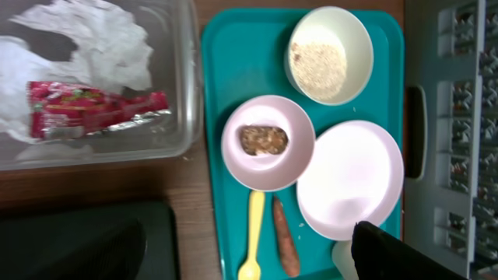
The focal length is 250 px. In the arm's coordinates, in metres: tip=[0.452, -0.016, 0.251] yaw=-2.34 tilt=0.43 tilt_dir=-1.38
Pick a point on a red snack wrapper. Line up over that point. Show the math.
Red snack wrapper: pixel (94, 110)
Going straight down, the gripper lands at: (201, 145)
Gap right in the picture ≈ -0.117 m
Gap up in the picture ≈ 0.046 m
Picture right, in the arm's axes = (cos(yaw), sin(yaw)) = (cos(-2.34), sin(-2.34)) = (-0.696, -0.718)
Picture up, in the arm's axes = (-sin(yaw), cos(yaw)) = (0.718, -0.696)
Move = gap right × picture right + gap up × picture up = -0.117 × (-0.696, -0.718) + 0.046 × (0.718, -0.696) = (0.114, 0.052) m
New position = tip + move = (0.452, -0.016) + (0.114, 0.052) = (0.566, 0.036) m
Length of the move = √(0.114² + 0.052²) = 0.125 m
Lined up before moving (within 0.02 m)? 0.125 ≥ 0.02, so no
